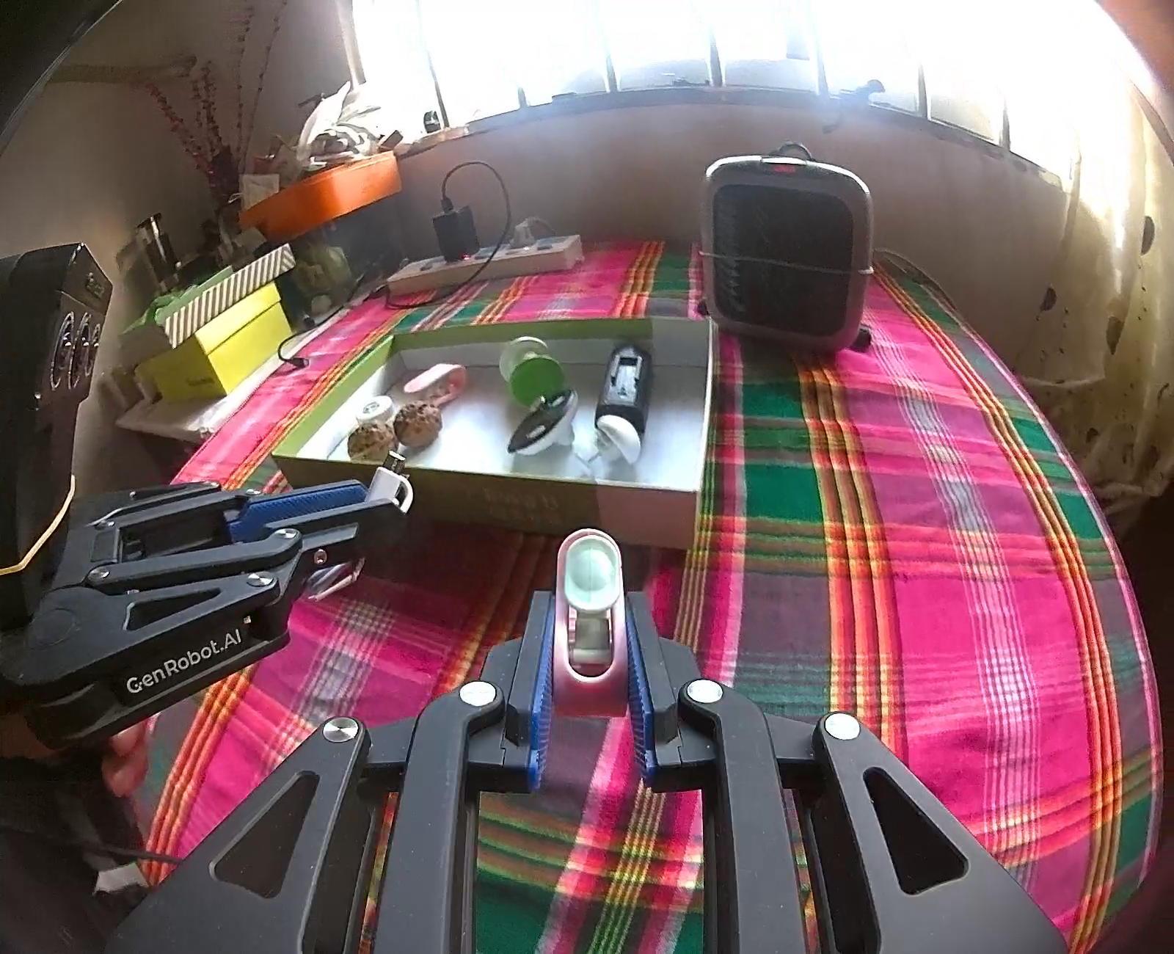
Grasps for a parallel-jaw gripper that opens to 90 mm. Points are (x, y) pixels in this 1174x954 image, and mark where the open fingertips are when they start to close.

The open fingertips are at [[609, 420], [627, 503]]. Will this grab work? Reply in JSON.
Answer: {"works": false, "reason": "blocked"}

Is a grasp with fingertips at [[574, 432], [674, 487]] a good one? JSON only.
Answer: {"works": false, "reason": "blocked"}

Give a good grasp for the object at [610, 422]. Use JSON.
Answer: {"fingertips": [[583, 473], [658, 451]]}

